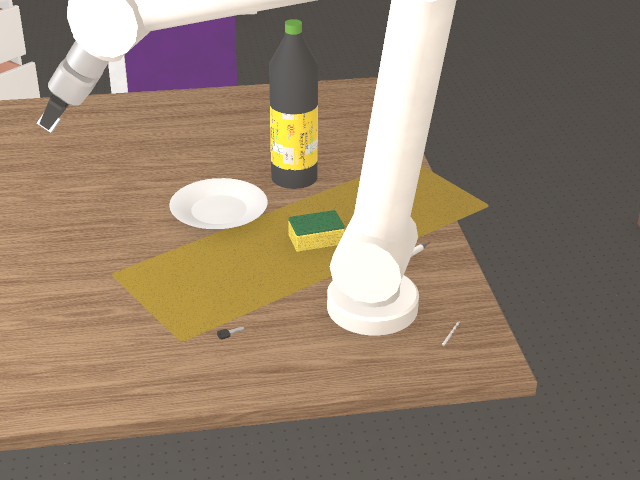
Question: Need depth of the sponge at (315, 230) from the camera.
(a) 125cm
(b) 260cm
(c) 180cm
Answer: (c) 180cm

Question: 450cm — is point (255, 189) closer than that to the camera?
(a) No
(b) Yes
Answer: (b) Yes

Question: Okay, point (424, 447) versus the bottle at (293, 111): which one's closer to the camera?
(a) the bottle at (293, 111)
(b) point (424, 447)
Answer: (a) the bottle at (293, 111)

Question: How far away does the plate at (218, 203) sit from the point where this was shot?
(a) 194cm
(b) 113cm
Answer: (a) 194cm

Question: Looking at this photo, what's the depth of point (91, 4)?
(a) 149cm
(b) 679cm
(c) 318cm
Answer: (a) 149cm

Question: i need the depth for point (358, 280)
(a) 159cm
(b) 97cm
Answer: (a) 159cm

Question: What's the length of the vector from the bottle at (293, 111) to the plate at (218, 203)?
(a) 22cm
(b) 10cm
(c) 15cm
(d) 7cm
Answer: (a) 22cm

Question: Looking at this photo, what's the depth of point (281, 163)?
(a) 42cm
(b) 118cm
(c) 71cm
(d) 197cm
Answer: (d) 197cm

